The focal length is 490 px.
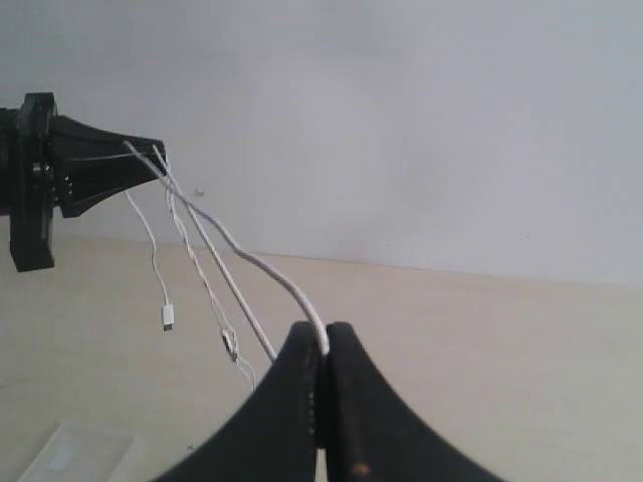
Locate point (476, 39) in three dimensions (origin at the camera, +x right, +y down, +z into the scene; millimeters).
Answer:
(192, -223, 612)

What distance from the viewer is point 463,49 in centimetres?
62.2

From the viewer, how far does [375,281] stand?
83.5 cm

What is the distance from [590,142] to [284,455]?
689mm

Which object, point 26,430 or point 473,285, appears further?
point 473,285

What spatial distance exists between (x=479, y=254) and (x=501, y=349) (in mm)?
161

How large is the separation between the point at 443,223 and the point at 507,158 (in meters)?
0.141

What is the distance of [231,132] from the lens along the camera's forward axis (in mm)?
786

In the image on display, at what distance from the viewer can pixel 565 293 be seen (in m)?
0.763

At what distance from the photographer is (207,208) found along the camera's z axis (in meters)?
0.890

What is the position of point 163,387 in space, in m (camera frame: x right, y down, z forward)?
(-0.216, 0.228, 0.687)

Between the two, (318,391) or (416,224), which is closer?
(318,391)

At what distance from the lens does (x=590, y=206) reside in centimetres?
69.1

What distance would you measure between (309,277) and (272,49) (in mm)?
381

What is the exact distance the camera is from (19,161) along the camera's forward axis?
30.4 cm

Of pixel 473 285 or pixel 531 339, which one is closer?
pixel 531 339

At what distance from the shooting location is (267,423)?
75mm

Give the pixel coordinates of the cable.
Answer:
(252, 263)
